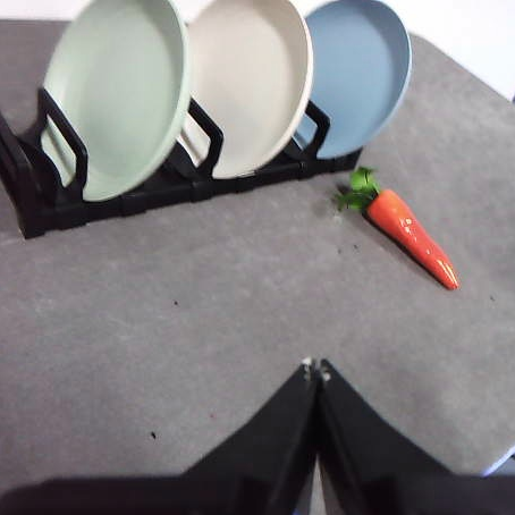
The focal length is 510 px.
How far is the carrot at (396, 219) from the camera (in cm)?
58.9
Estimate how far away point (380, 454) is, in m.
0.084
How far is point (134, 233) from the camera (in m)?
0.486
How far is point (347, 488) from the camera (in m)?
0.083
